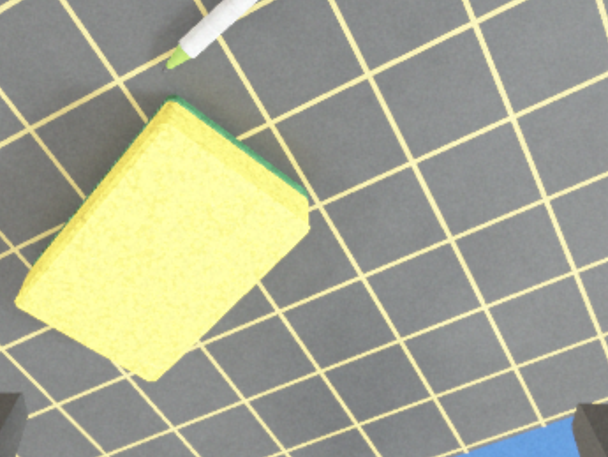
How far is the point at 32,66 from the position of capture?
29.8 cm

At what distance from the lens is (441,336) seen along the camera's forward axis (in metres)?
0.376

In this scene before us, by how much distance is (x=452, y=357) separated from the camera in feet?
1.259

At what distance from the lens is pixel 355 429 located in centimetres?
41.1

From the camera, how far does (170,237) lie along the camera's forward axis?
0.307 meters

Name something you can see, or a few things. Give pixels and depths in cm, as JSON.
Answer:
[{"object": "sponge", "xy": [166, 242], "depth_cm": 30.8}]

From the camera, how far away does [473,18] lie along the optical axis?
11.47 inches
